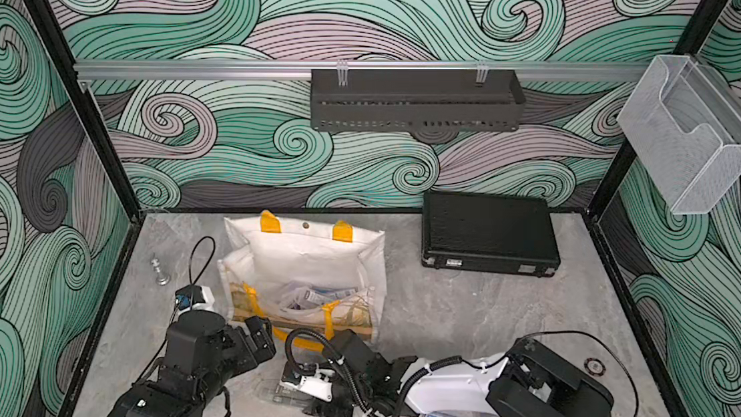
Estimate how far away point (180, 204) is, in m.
1.27
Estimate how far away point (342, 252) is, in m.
0.94
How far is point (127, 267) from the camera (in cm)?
112.8
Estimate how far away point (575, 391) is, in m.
0.52
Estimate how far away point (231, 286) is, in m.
0.93
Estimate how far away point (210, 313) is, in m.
0.62
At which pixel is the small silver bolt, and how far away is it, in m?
(162, 281), 1.085 m
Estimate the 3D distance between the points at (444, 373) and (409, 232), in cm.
61.9
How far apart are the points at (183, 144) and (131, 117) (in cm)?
12.3
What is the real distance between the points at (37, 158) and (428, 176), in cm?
84.2
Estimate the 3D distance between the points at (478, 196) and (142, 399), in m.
0.96
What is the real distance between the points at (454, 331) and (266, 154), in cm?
59.8
